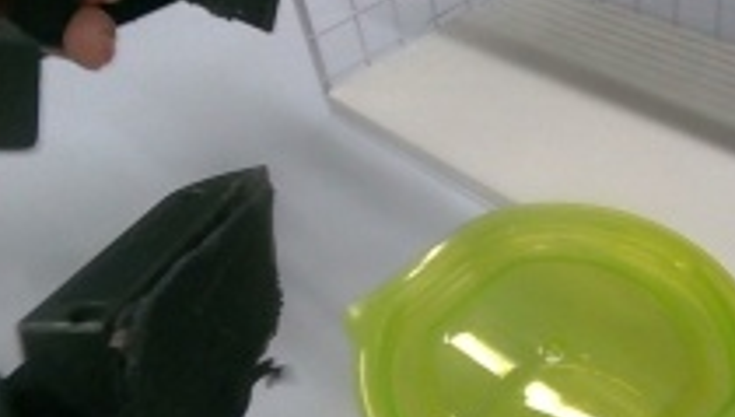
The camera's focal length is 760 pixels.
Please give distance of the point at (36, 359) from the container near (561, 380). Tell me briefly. Somewhere around 15.3 centimeters.
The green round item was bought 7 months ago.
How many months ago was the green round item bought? It was bought 7 months ago.
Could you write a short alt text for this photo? A robot's or hand-held gripper's view of a shiny lime-green round item and a white tray with wire mesh sides on a pale surface.
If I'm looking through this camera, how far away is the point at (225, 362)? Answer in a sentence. Its depth is about 8.3 centimeters.
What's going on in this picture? A close, slightly blurry view shows dark gripper parts and a fingertip near a translucent green round item, with a white wire-sided rack behind it on a pale surface.
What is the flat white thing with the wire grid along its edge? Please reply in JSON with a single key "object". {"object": "white tray or rack with wire mesh sides"}
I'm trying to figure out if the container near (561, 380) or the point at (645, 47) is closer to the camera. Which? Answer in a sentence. The container near (561, 380) is closest.
